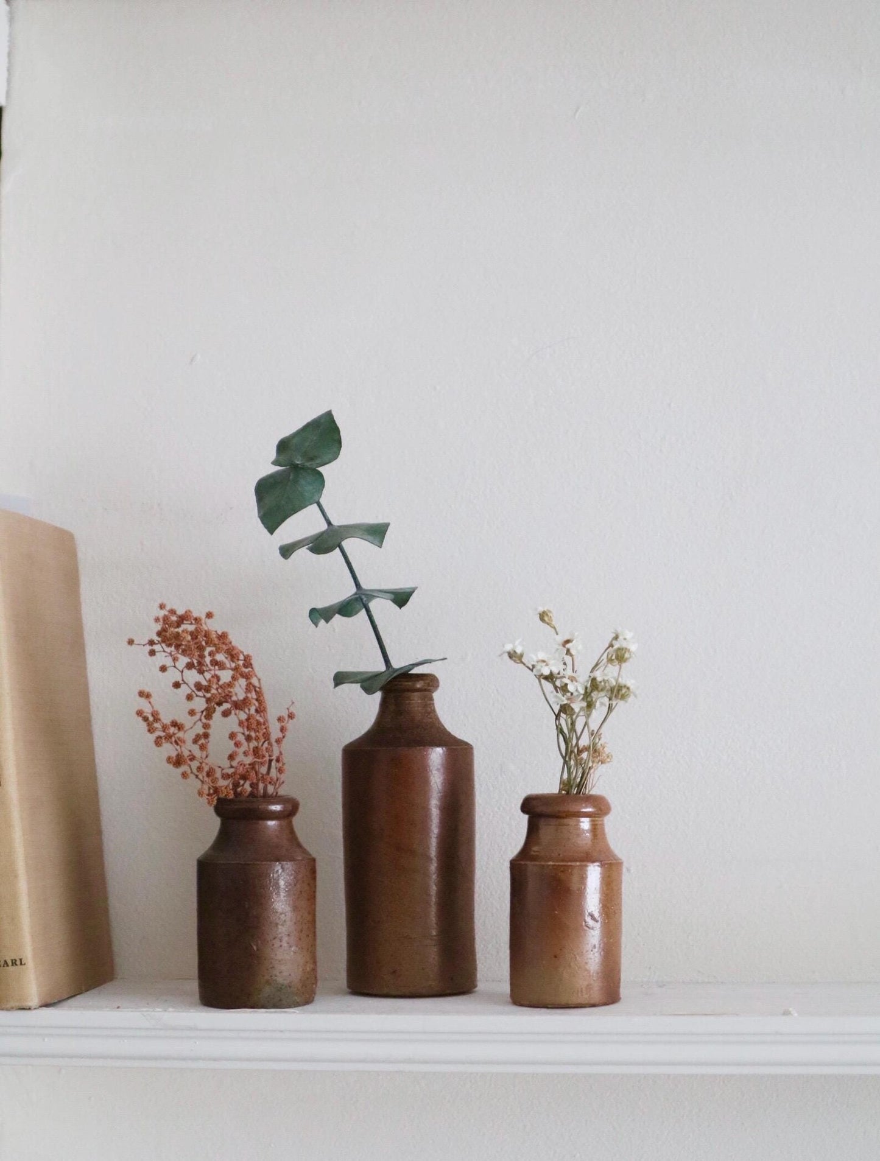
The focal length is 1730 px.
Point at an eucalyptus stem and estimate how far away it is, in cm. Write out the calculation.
Location: (359, 591)
Edges: (320, 500), (391, 668)
Span in pixels = sqrt((391 - 320)**2 + (668 - 500)**2) = 182 px
True span ~ 9.8 cm
Depth = focal length * true span / span in pixels = 1730 * 9.8 / 182 = 93.2 cm
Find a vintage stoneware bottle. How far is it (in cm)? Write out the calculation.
Location: (410, 850)
Edges: (405, 674), (410, 994)
Span in pixels = sqrt((410 - 405)**2 + (994 - 674)**2) = 320 px
True span ~ 16.9 cm
Depth = focal length * true span / span in pixels = 1730 * 16.9 / 320 = 91.4 cm
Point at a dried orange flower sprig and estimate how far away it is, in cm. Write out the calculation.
Location: (218, 699)
Edges: (162, 604), (256, 797)
Span in pixels = sqrt((256 - 162)**2 + (797 - 604)**2) = 215 px
True span ~ 11.3 cm
Depth = focal length * true span / span in pixels = 1730 * 11.3 / 215 = 90.9 cm
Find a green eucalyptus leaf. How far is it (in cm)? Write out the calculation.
Location: (335, 537)
Edges: (279, 549), (387, 528)
Span in pixels = sqrt((387 - 279)**2 + (549 - 528)**2) = 110 px
True span ~ 5.8 cm
Depth = focal length * true span / span in pixels = 1730 * 5.8 / 110 = 91.2 cm
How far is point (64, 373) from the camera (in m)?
1.048
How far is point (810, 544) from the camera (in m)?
1.011
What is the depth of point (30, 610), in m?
0.941
